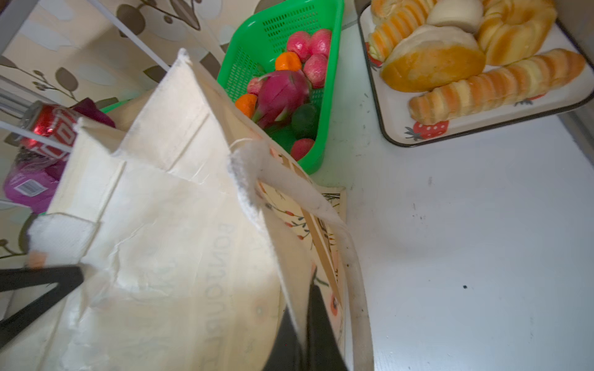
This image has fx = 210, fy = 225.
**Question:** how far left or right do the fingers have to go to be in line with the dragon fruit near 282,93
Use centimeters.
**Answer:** That's 3.6 centimeters left.

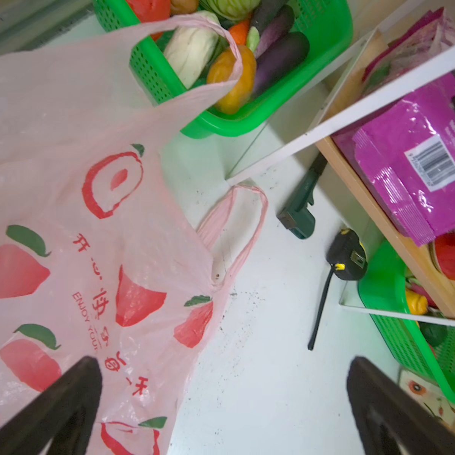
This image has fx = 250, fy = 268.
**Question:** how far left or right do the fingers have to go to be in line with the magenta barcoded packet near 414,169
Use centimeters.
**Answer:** That's 15.8 centimeters right.

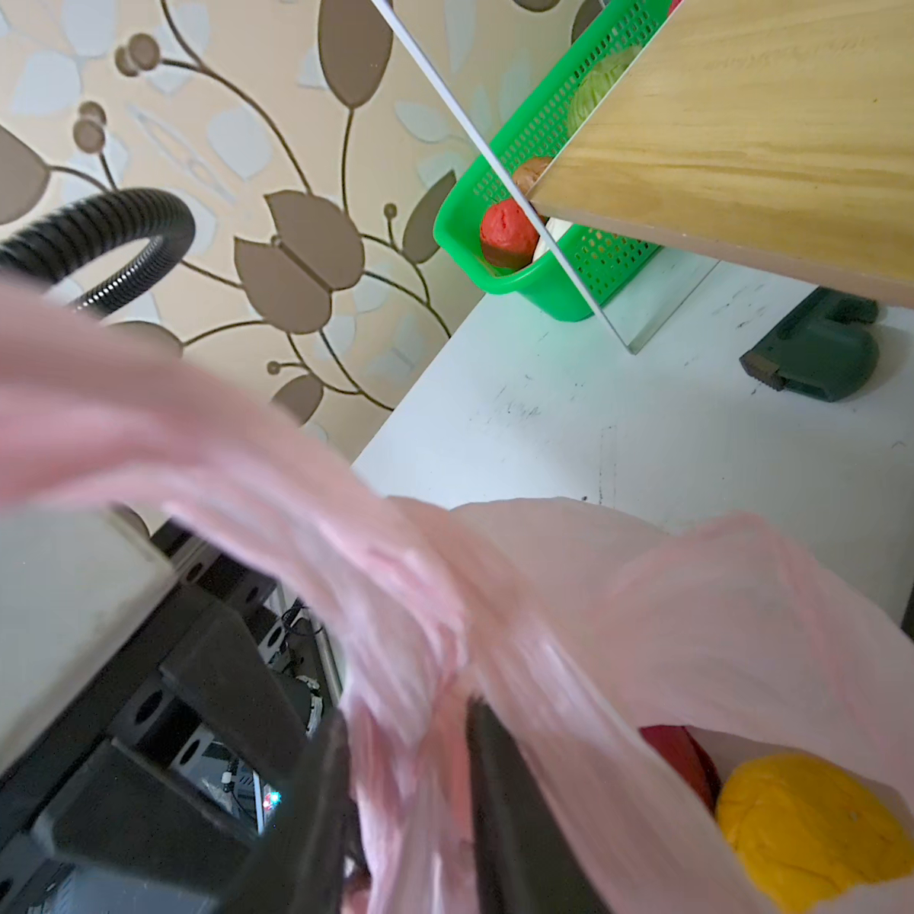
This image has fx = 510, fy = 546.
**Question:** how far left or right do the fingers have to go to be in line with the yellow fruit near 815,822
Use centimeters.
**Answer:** That's 14.4 centimeters right.

